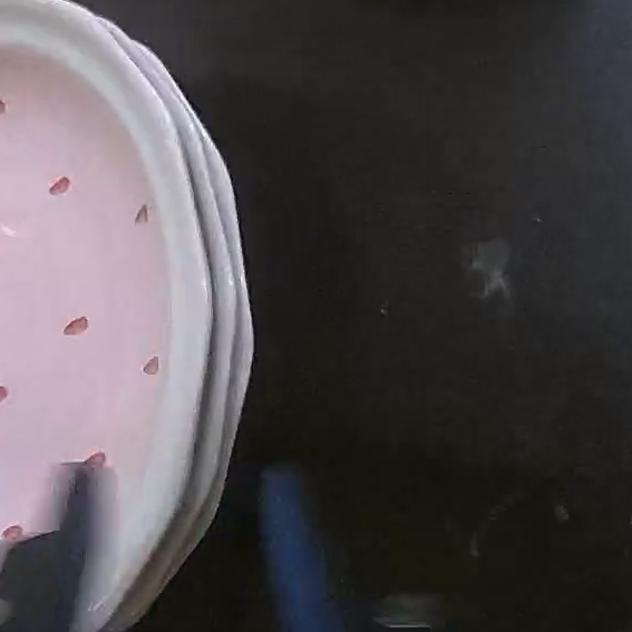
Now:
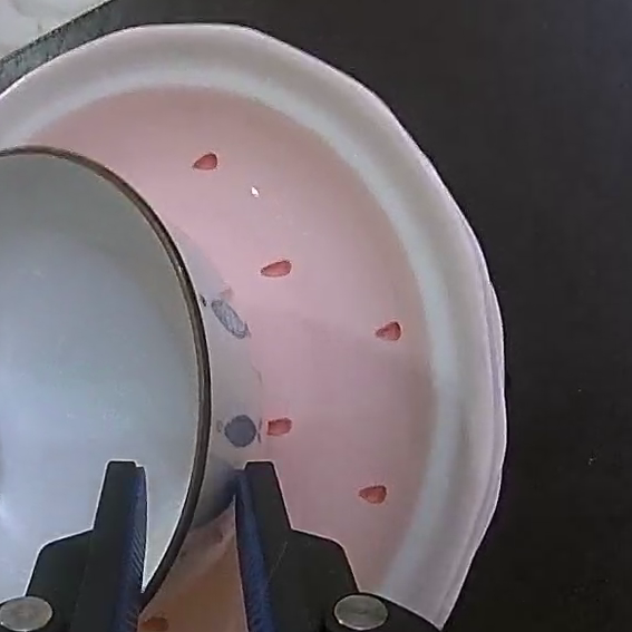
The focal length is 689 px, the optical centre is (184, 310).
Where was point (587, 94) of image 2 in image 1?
out of view
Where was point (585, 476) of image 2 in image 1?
[379, 326]
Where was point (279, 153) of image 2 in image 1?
[43, 84]
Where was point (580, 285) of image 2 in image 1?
[343, 143]
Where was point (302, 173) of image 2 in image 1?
[62, 96]
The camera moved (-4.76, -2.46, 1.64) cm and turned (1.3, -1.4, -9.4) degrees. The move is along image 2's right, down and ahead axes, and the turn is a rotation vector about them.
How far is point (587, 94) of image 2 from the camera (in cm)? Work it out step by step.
In image 1: out of view, so can't triangulate
Estimated depth ≈ 15.3 cm
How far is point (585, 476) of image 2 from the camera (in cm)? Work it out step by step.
In image 1: (379, 326)
Lens distortion: too large to triangulate
Estimated depth ≈ 14.2 cm
